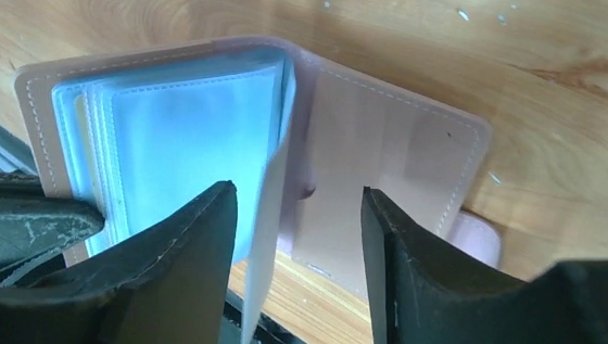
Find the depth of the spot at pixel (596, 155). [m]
0.128 meters
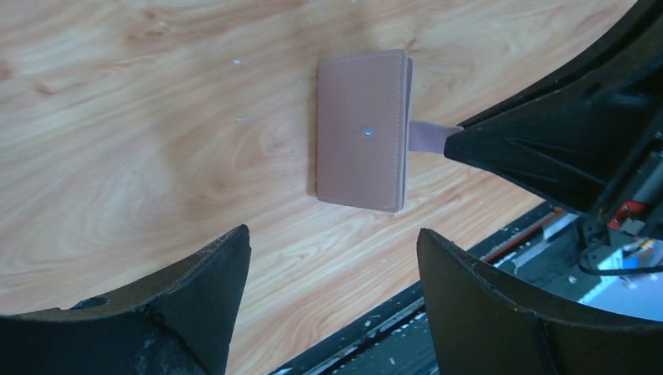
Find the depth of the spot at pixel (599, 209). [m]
0.167 meters
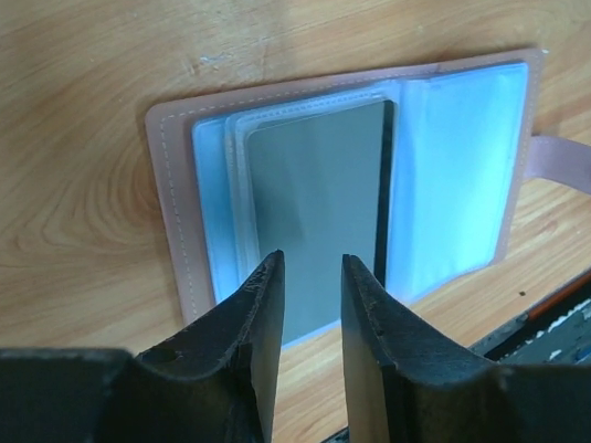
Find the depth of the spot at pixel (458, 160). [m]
0.184 meters
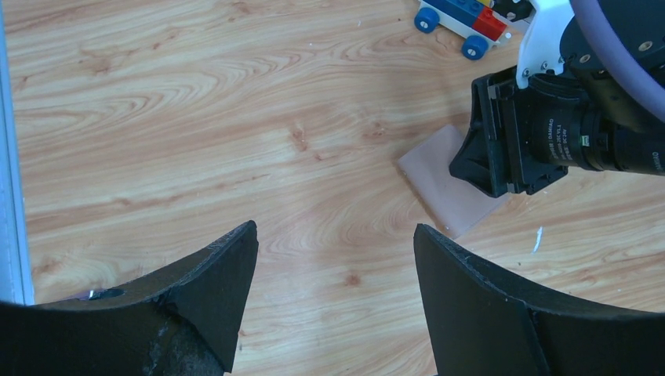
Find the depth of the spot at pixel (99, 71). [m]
0.403 meters
